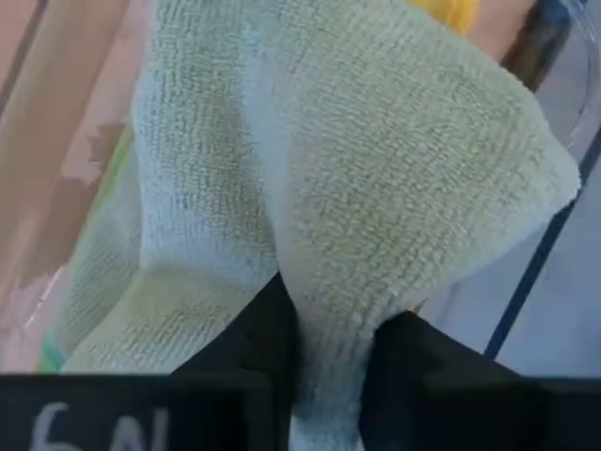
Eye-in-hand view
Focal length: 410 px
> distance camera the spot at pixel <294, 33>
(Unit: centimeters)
10.3 cm.
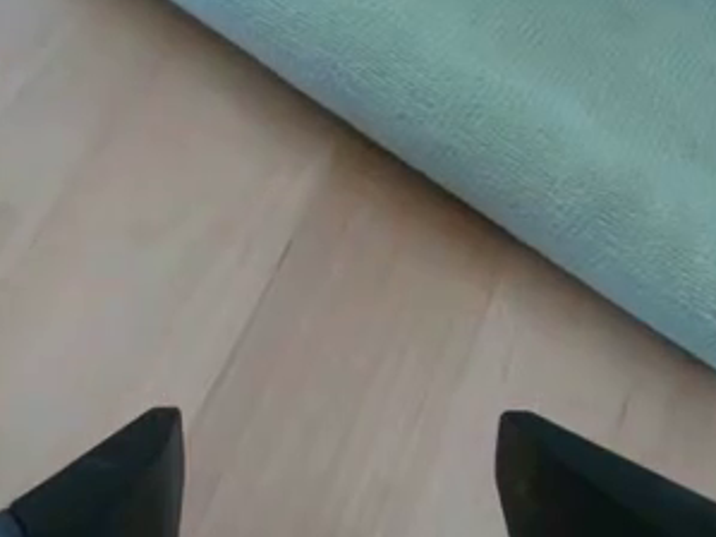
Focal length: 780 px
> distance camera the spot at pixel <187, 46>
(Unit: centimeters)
19.2 cm.
